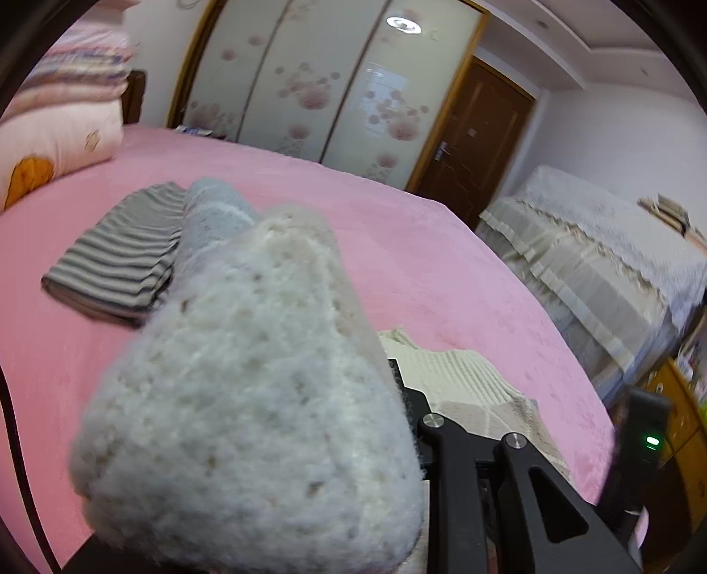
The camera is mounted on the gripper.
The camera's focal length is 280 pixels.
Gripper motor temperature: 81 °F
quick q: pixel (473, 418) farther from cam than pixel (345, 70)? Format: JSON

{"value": false}

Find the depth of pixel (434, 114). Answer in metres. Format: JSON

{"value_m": 1.79}

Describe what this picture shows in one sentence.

A wide-angle view of a bedroom shows a fuzzy pale grey item held up close by a black gripper over a pink bed with clothes on it, with sliding floral-patterned doors and a brown door behind.

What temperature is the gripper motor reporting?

81 °F

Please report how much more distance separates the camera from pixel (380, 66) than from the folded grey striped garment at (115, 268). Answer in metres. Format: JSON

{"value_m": 1.37}

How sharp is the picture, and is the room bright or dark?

The room is fairly bright, but the image looks somewhat soft and smeared.

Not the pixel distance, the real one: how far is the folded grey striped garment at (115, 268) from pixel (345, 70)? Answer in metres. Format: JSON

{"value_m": 2.14}

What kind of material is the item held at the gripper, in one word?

Fabric

